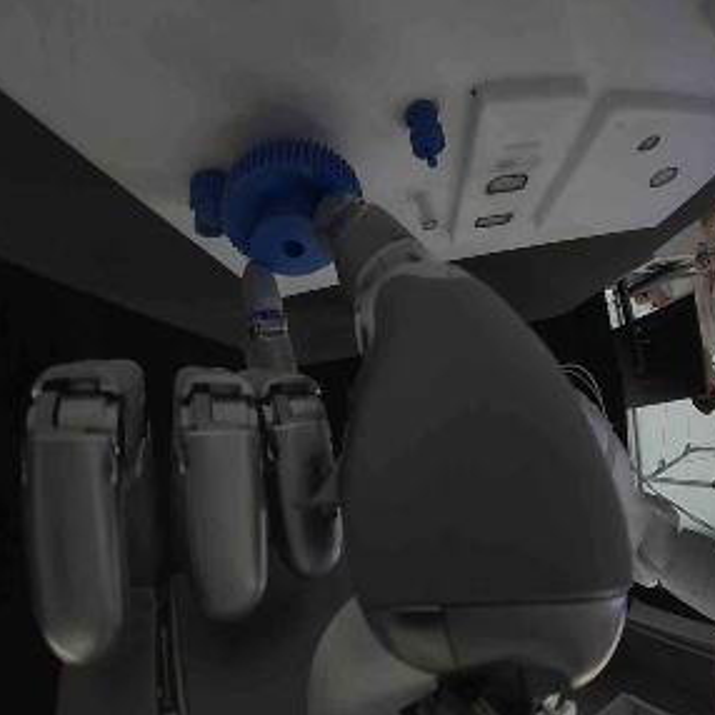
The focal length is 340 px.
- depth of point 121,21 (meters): 0.061
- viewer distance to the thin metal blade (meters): no thin metal blade visible
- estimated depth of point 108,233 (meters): 0.157
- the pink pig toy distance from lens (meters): not in frame
